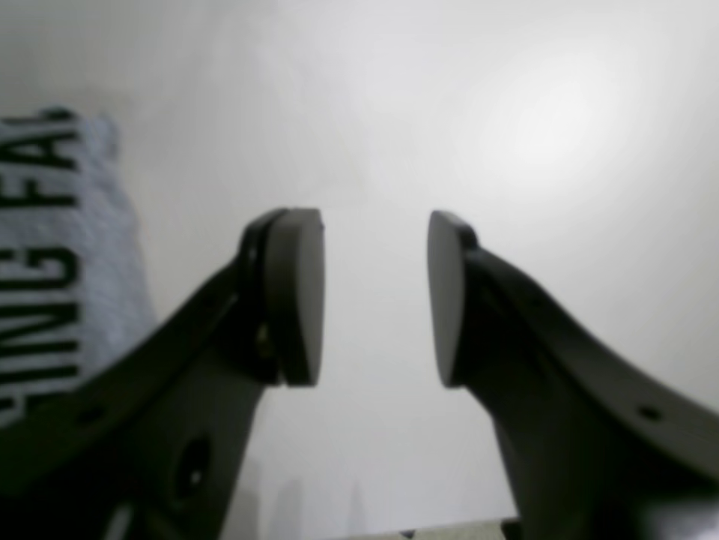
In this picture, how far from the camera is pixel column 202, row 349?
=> Approximately 7.2 centimetres
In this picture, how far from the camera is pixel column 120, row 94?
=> Approximately 26.3 centimetres
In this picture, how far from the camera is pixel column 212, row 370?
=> Approximately 7.5 centimetres
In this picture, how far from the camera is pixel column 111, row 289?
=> Approximately 24.6 centimetres
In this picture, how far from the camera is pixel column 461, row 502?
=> Approximately 25.3 centimetres
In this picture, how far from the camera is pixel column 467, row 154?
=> Approximately 27.9 centimetres
